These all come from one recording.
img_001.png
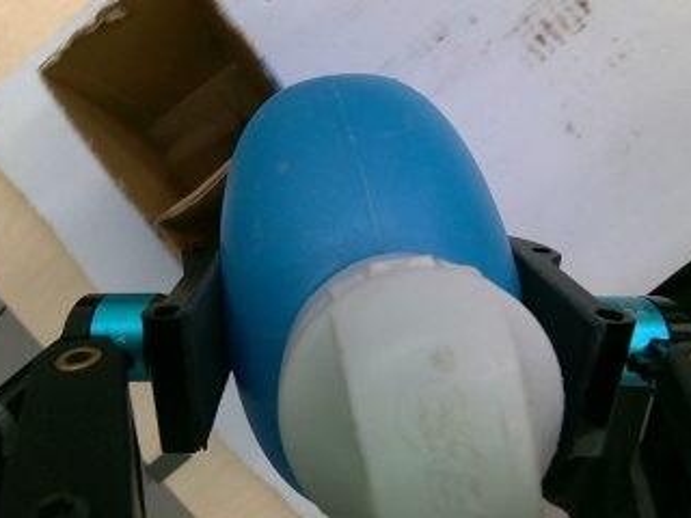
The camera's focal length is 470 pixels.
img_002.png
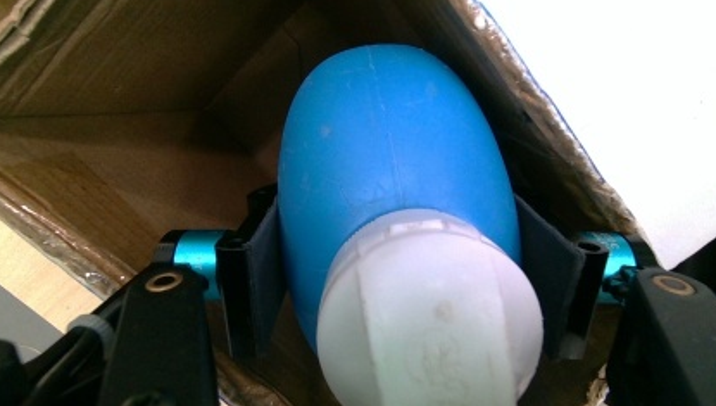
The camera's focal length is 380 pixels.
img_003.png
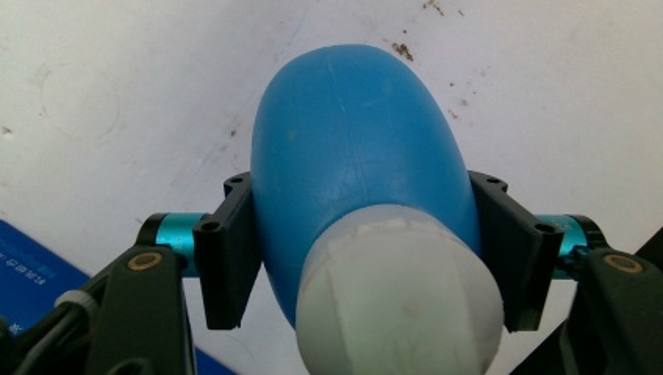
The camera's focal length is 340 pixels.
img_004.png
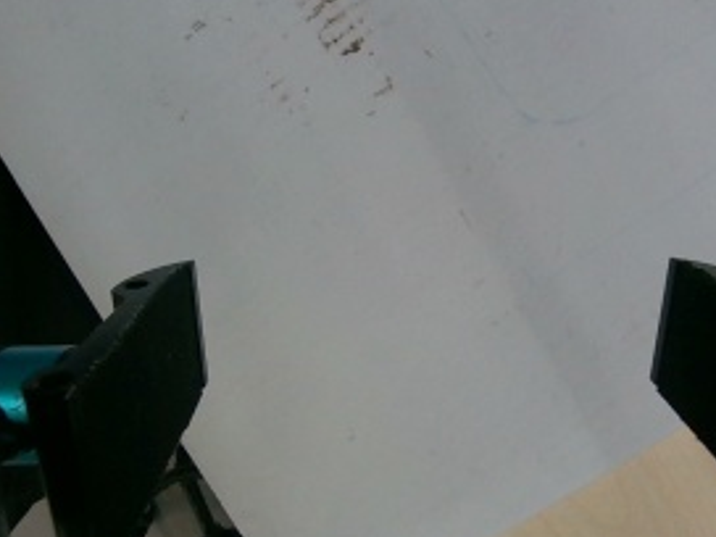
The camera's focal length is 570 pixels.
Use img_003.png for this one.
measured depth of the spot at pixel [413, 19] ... 216 millimetres
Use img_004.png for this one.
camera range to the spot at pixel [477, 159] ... 353 millimetres
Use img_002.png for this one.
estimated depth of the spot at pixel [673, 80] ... 233 millimetres
